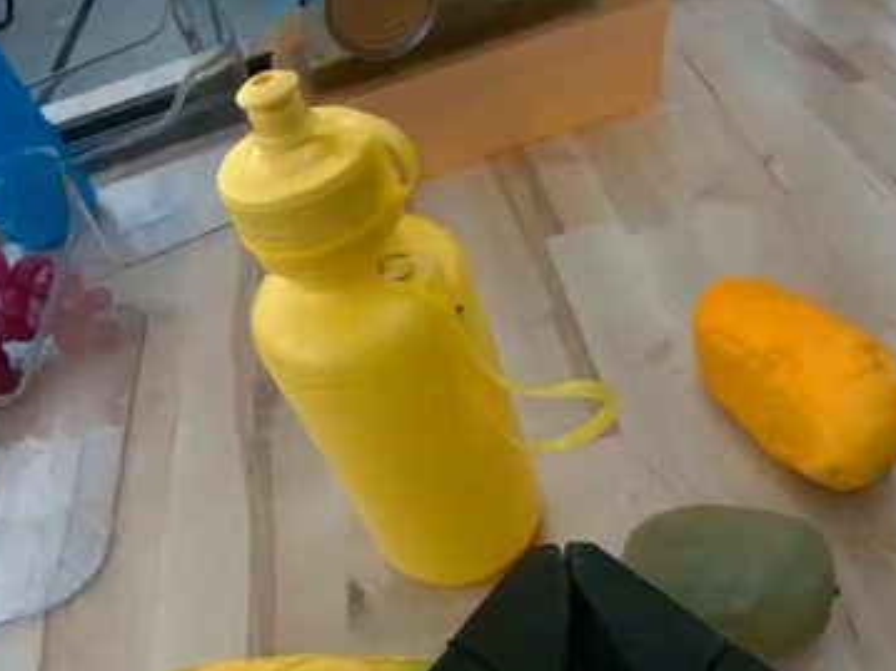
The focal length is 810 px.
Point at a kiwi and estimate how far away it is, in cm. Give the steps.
Position in the image: (735, 574)
Opposite edges: (670, 509), (826, 620)
Span in pixels = √((826 - 670)² + (620 - 509)²) = 191 px
Real span ≈ 6.1 cm
Depth = focal length · real span / span in pixels = 810 · 6.1 / 191 = 25.9 cm
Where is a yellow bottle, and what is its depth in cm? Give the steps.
Position in the image: (373, 372)
Opposite edges: (284, 398), (465, 257)
Span in pixels = √((465 - 284)² + (398 - 257)²) = 229 px
Real span ≈ 7.1 cm
Depth = focal length · real span / span in pixels = 810 · 7.1 / 229 = 25.1 cm
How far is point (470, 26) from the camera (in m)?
0.63
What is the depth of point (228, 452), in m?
0.41
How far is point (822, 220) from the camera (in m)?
0.42
